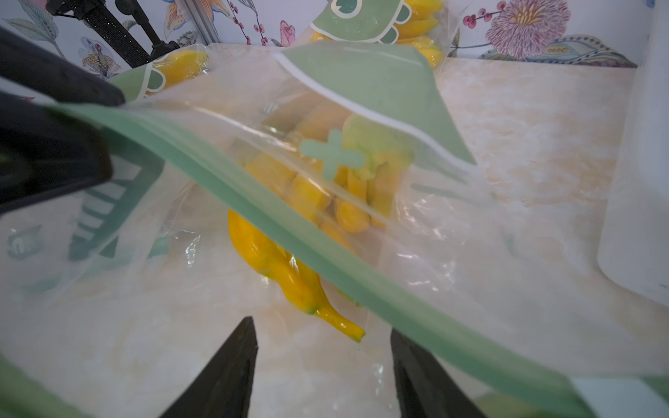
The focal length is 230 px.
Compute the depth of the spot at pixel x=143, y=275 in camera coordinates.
about 10.1 in

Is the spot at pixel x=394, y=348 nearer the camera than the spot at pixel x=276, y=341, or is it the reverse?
the spot at pixel x=394, y=348

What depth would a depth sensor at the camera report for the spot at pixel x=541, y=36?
about 13.2 in

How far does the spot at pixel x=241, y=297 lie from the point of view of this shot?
about 8.7 in

